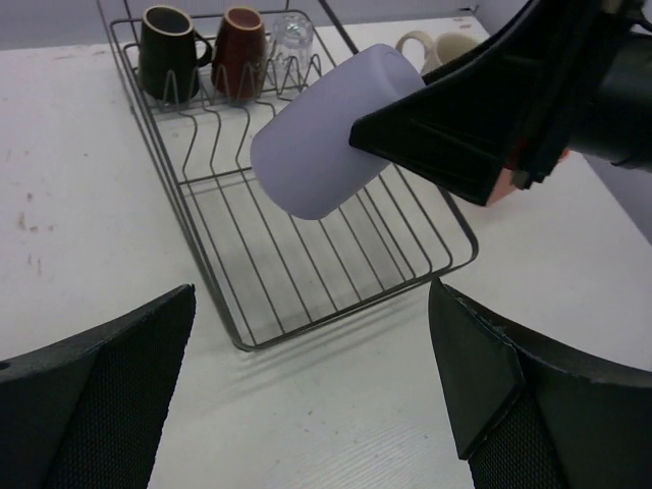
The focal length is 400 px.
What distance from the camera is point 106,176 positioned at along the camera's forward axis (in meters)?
0.423

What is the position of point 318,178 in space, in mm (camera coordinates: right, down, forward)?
(-9, -43, 246)

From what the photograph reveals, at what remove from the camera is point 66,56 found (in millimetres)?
473

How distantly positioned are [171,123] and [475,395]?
47.7 centimetres

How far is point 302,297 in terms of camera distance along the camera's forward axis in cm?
42.7

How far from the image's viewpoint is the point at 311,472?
0.359 metres

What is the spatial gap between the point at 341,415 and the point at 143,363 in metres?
0.310

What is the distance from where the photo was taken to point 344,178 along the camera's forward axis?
0.814 feet

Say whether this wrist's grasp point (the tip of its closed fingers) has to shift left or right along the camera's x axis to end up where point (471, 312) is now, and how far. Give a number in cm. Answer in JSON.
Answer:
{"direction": "right", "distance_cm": 4.6}

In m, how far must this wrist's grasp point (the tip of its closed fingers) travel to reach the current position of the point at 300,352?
0.268

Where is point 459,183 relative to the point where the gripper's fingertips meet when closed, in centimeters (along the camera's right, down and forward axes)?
(7.1, -5.6, 4.8)

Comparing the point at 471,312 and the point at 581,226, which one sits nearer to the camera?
the point at 471,312

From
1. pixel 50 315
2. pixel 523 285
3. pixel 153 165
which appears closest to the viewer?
pixel 50 315

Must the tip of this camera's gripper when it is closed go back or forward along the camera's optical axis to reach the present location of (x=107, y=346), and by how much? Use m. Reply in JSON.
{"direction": "back", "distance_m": 0.051}

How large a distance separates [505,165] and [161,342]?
17.9cm

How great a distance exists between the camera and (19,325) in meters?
0.343

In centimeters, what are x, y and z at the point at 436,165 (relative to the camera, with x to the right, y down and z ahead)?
(5.3, -4.2, 20.1)

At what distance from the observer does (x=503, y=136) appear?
0.179m

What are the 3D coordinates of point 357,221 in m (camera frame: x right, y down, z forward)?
(0.030, -0.032, 0.489)

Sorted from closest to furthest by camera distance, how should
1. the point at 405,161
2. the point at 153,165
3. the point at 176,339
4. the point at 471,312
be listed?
the point at 471,312, the point at 176,339, the point at 405,161, the point at 153,165

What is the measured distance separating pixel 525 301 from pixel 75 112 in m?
0.589

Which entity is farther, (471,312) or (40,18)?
(40,18)

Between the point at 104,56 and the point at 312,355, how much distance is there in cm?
44.3

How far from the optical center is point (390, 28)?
2.256 ft

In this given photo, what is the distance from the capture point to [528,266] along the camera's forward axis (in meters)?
0.540

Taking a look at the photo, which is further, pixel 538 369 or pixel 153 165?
pixel 153 165

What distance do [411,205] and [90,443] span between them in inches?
18.72
